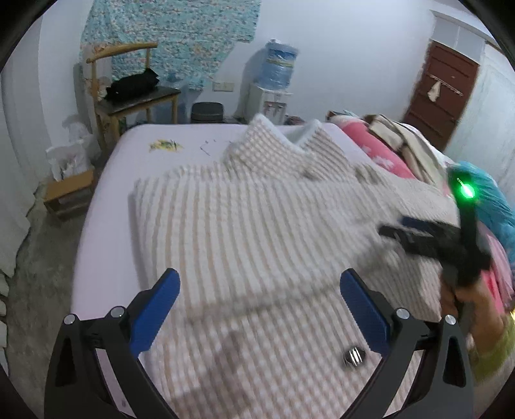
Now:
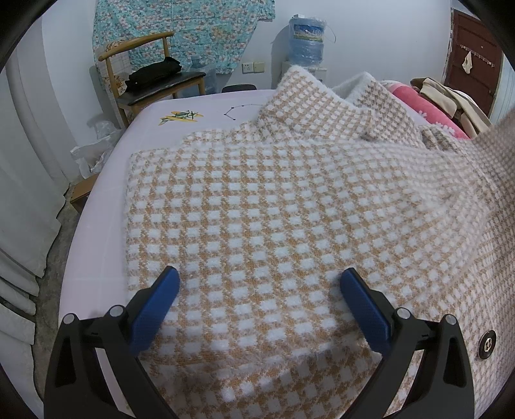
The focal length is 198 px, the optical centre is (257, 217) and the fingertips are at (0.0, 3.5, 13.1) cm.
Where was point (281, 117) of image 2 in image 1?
[243, 160]
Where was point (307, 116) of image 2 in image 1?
[262, 159]
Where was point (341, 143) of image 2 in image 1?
[284, 182]
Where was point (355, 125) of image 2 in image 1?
[298, 166]
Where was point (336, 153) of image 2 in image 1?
[279, 190]
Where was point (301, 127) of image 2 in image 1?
[257, 168]
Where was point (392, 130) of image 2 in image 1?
[329, 168]
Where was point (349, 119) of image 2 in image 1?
[294, 161]
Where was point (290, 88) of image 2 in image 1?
[253, 135]
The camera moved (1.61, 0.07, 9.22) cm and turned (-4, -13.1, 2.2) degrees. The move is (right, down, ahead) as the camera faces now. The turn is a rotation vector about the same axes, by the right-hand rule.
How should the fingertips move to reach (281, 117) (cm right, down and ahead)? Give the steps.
In image 1: (243, 160)
Lens distortion: too large to triangulate
Depth: about 19.9 cm
Right of the camera: about 2.6 cm
Down from the camera: about -11.1 cm
From the fingertips = (right, down, depth) - fingertips = (2.6, -11.1, 19.9) - (0.0, 3.5, 13.1) = (2.6, -14.6, 6.8) cm
Between the fingers? no
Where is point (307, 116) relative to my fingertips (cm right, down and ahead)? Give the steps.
In image 1: (262, 159)
Lens distortion: too large to triangulate
Depth: about 20.1 cm
Right of the camera: about 5.7 cm
Down from the camera: about -11.6 cm
From the fingertips = (right, down, depth) - fingertips = (5.7, -11.6, 20.1) - (0.0, 3.5, 13.1) = (5.7, -15.1, 7.0) cm
Between the fingers? no
